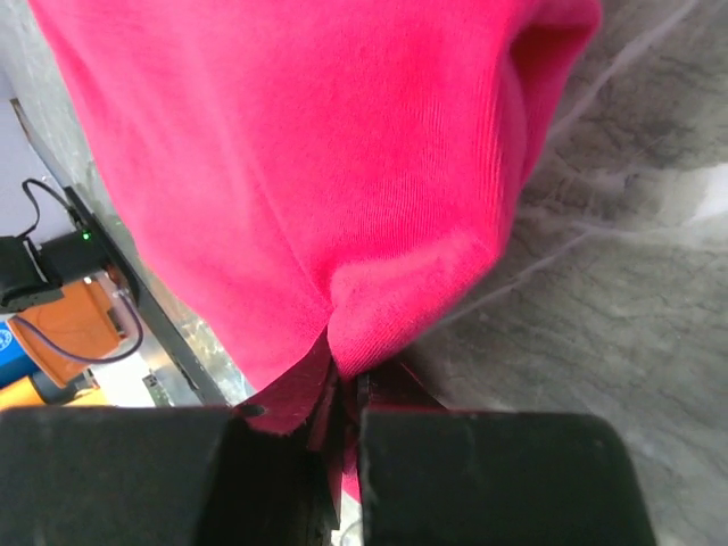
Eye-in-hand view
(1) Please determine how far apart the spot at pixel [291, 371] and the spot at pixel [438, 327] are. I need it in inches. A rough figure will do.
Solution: Somewhere around 2 inches.
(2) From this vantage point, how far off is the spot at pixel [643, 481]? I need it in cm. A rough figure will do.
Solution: The camera is 11 centimeters from the spot at pixel [643, 481].
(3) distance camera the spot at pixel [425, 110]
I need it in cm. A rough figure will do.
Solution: The spot at pixel [425, 110] sits about 10 centimeters away.
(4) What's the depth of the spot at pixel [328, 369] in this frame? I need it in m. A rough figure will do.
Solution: The spot at pixel [328, 369] sits about 0.10 meters away.
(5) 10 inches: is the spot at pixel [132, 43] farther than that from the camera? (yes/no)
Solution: no
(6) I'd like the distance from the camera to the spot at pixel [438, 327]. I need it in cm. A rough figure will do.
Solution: Depth: 14 centimeters.
